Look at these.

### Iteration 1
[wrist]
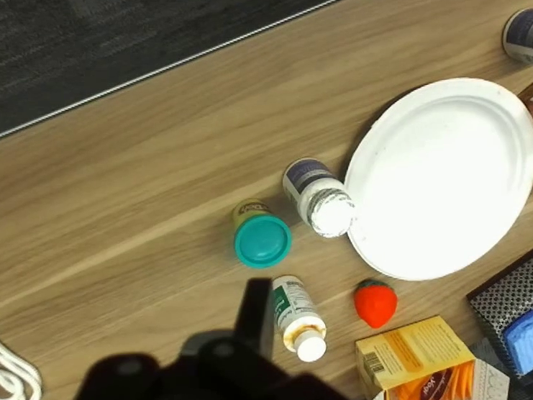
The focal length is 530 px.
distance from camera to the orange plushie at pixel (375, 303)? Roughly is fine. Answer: 536 millimeters
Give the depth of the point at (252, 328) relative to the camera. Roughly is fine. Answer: 126 millimeters
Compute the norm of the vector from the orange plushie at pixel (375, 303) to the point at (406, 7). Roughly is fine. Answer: 286 millimeters

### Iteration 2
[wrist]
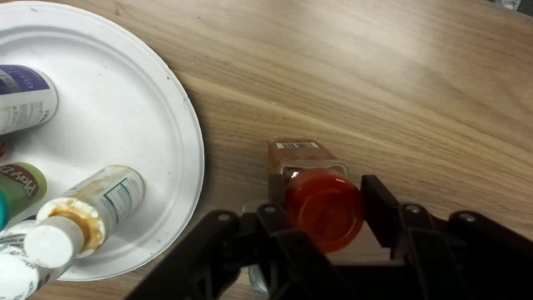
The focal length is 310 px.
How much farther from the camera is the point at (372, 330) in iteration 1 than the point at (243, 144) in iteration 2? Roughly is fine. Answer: 344 millimeters
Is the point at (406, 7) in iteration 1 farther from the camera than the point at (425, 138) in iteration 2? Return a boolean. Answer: true
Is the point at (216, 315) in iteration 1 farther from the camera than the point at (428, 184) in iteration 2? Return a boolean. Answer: true
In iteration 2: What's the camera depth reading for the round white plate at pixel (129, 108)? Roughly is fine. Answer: 245 millimeters
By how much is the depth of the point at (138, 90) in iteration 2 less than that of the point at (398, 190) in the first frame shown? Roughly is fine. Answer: 287 millimeters
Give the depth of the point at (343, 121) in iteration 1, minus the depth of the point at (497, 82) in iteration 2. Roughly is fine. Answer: 236 millimeters
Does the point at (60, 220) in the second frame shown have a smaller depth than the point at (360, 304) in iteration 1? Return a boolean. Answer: true
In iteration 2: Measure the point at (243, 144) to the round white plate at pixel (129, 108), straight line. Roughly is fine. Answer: 96 millimeters
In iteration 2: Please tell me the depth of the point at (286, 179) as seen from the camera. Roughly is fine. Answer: 179 millimeters
